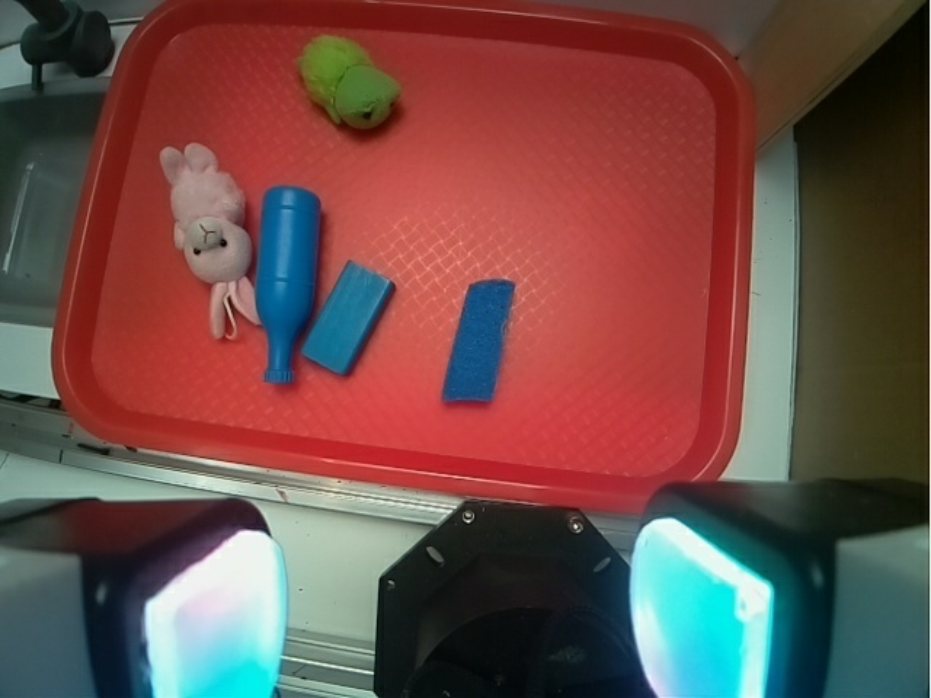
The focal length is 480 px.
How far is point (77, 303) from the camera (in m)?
0.287
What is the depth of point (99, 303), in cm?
29.6
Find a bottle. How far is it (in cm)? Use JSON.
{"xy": [288, 277], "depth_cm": 27.2}
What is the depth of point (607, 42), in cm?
29.9
